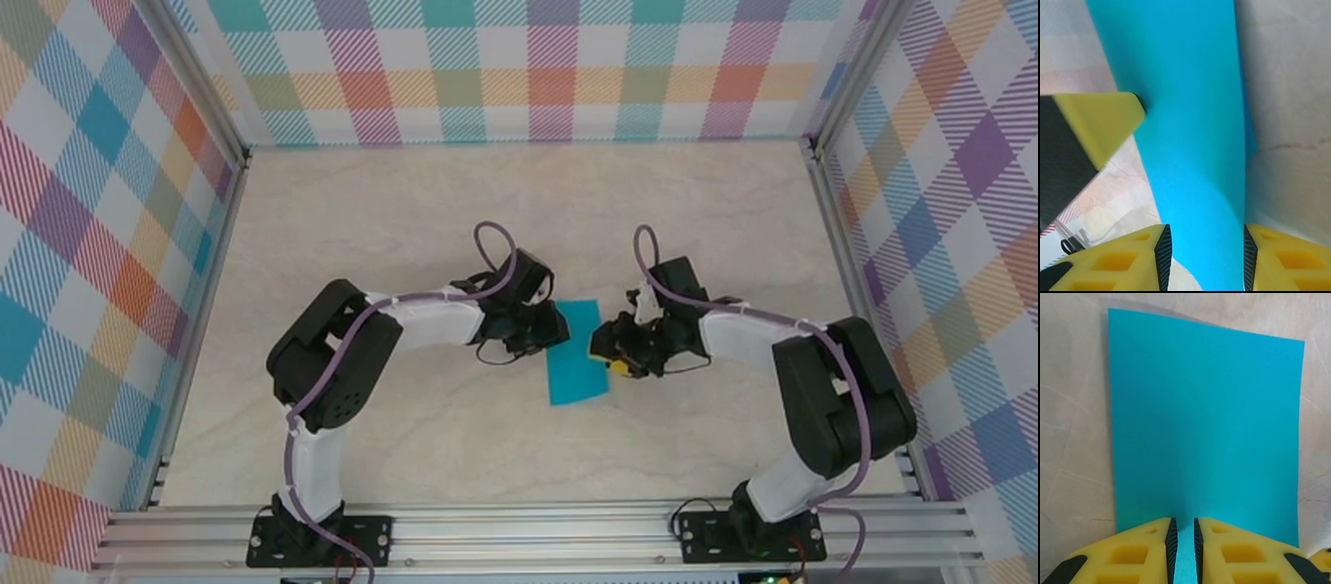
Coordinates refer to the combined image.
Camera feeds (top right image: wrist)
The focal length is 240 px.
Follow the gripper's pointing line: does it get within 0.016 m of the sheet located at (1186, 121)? no
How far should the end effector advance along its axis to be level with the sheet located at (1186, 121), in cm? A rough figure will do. The sheet located at (1186, 121) is 4 cm ahead.
